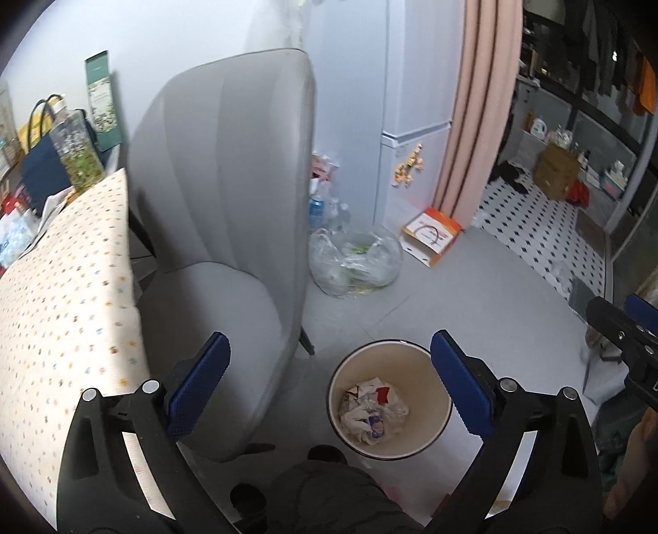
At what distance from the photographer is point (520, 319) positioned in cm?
91.1

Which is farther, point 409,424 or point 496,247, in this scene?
point 496,247

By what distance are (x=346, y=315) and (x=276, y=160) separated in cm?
76.9

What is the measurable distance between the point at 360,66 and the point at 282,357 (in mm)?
836

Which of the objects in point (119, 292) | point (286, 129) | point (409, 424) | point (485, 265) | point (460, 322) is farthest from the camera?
point (485, 265)

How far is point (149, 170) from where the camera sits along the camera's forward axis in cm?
42.4

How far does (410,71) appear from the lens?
559 millimetres

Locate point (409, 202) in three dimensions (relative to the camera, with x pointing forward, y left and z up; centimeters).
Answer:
(104.6, -35.4, 26.4)

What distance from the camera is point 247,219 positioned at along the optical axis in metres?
0.446

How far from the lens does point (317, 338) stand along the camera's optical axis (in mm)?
924

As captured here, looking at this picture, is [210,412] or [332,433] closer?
[210,412]

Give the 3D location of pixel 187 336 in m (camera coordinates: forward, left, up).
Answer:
(0.462, 0.300, -0.157)

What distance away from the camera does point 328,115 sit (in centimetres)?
85.5

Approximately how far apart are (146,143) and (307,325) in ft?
2.669

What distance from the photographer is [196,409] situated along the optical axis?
0.231ft

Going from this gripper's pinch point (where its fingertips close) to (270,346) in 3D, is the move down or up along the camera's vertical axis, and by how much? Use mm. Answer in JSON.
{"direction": "down", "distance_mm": 125}

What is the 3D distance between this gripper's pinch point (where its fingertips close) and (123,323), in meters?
0.203

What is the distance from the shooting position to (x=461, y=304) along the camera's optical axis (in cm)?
98.4

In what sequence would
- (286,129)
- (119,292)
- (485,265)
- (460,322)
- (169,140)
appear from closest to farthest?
(119,292), (286,129), (169,140), (460,322), (485,265)

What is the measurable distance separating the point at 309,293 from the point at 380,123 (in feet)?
2.333

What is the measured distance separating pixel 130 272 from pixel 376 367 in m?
0.539

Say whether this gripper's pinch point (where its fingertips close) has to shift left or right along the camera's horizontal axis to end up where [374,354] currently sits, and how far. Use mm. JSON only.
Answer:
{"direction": "right", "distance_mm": 96}

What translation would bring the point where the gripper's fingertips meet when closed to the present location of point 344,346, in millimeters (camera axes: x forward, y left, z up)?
(769, -58, -271)

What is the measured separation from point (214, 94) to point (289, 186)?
0.940 ft

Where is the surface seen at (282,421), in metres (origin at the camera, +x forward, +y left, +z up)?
(0.726, 0.155, -0.537)

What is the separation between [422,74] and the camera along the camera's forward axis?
0.598m

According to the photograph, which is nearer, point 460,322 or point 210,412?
point 210,412
